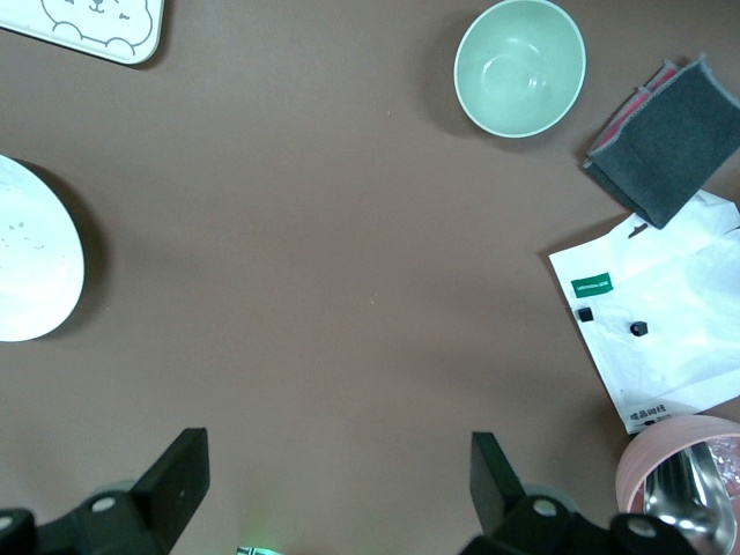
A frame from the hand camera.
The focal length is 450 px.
The camera sees the white plate at x=29, y=250 at a depth of 53.1 centimetres.
A string stretched from the white plate at x=29, y=250 to the point at x=117, y=308 would measure 11.9 centimetres.
The photo places the point at x=208, y=215 at a depth of 51.6 centimetres.
Looking through the camera, the point at x=117, y=308 is about 55.4 centimetres away.
The point at x=664, y=249 has a depth from the camera of 49.8 centimetres.
As for the point at x=552, y=67 and the point at x=112, y=439, the farther away is the point at x=112, y=439.
From the lens, the point at x=359, y=184 is about 49.9 centimetres away.
Straight-line distance, the point at x=552, y=67 to the point at x=664, y=249: 23.9 centimetres.
